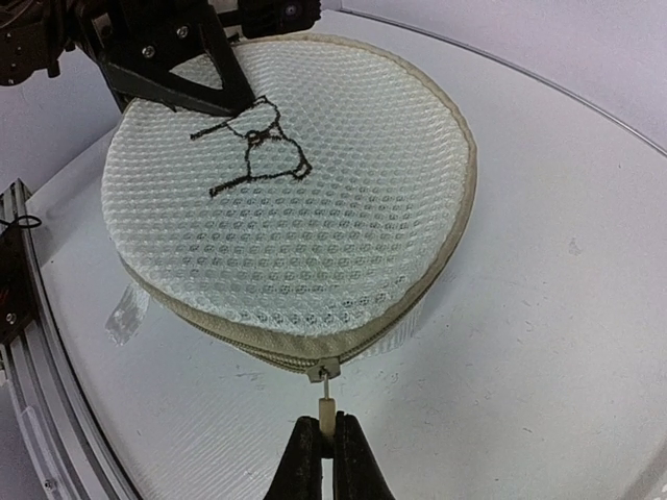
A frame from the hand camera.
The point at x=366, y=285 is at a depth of 0.118 meters.
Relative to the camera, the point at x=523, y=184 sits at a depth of 0.335 meters.
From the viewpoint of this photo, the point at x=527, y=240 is 0.300 meters away.
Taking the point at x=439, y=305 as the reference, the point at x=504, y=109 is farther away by 0.126 meters.
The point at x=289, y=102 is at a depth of 0.153 meters.
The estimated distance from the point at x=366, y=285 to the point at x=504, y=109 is 0.411 meters.
